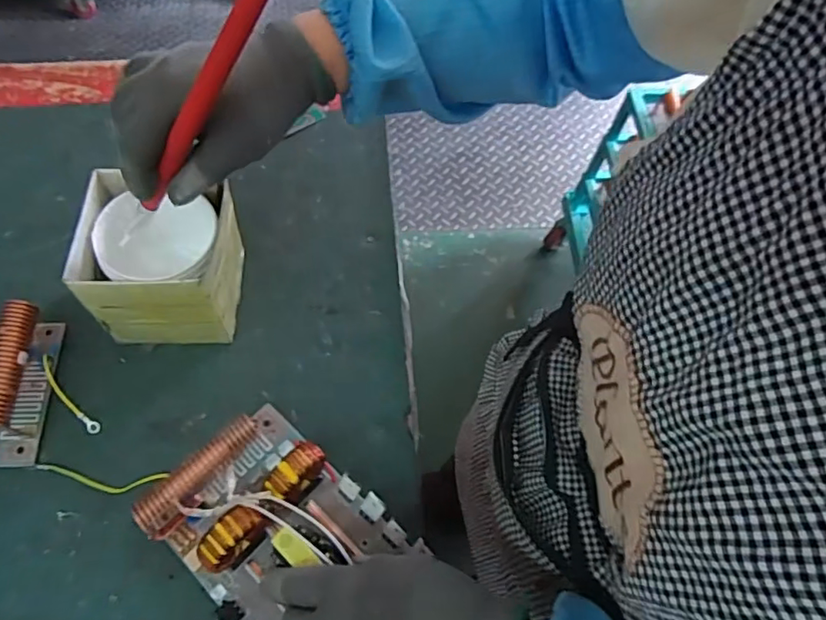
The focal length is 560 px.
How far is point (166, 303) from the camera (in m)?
0.43
